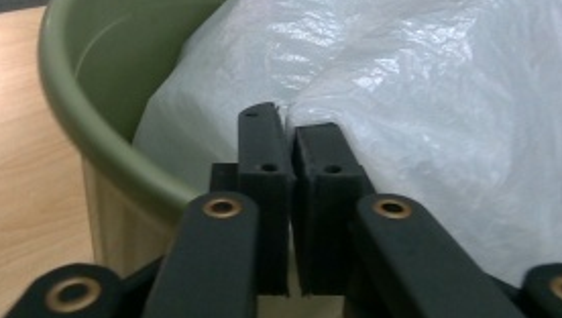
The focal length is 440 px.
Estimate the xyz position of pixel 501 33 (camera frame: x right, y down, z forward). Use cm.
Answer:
(7.9, -4.5, 16.2)

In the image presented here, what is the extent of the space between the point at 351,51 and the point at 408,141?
39mm

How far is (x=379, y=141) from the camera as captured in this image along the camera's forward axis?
0.120m

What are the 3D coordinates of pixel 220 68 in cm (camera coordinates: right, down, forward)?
(-2.1, -3.1, 14.9)

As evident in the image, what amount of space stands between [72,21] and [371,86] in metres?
0.122

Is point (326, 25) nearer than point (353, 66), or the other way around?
point (353, 66)

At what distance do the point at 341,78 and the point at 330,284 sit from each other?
0.214 feet

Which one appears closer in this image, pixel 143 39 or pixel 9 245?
pixel 143 39

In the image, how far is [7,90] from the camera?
39.3 centimetres

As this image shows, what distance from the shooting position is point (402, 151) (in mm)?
122

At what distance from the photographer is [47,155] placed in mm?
356

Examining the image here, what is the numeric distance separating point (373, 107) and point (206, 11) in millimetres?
177

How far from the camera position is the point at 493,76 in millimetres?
151

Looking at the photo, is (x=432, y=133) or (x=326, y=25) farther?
(x=326, y=25)

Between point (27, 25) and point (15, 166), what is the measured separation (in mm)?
214

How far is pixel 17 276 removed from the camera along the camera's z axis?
0.281 metres

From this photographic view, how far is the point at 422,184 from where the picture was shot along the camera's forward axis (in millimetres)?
125

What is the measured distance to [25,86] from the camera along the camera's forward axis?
40.4cm

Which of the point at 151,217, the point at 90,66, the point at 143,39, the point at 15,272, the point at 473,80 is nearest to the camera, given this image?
the point at 151,217

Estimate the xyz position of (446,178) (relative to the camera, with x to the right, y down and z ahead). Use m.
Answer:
(0.047, 0.005, 0.127)

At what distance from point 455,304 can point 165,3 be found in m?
0.236

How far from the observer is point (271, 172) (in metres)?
0.084

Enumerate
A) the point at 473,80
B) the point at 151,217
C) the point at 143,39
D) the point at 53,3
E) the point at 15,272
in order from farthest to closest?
the point at 15,272, the point at 143,39, the point at 53,3, the point at 473,80, the point at 151,217
